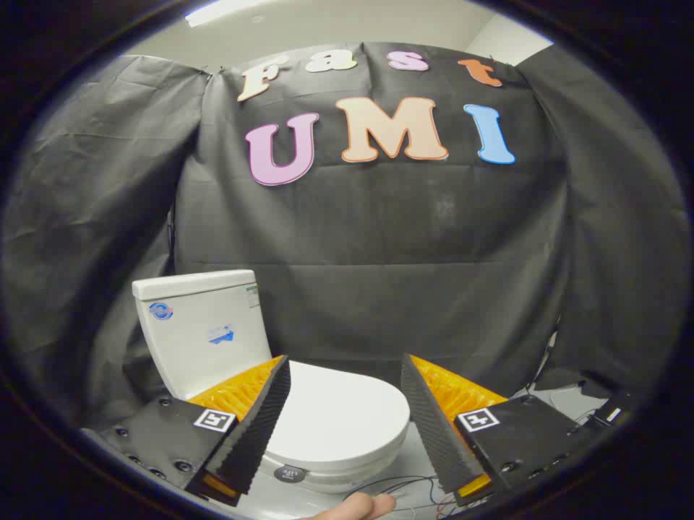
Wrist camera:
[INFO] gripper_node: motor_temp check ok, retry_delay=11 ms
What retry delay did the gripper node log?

11 ms

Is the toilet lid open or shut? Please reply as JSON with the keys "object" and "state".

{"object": "toilet lid", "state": "shut"}

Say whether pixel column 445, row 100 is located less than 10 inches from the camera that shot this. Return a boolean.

False

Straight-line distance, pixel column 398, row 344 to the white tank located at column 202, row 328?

23.4 inches

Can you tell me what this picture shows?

A wide-angle view past two gripper fingers shows a white toilet in front of a black backdrop with colourful letters reading "Fast UMI", and part of a person's hand at the bottom.

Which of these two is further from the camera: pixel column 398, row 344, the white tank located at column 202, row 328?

Pixel column 398, row 344

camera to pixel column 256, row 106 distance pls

28.9 inches

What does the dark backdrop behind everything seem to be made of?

It seems to be made of black fabric sheeting, with visible creases.

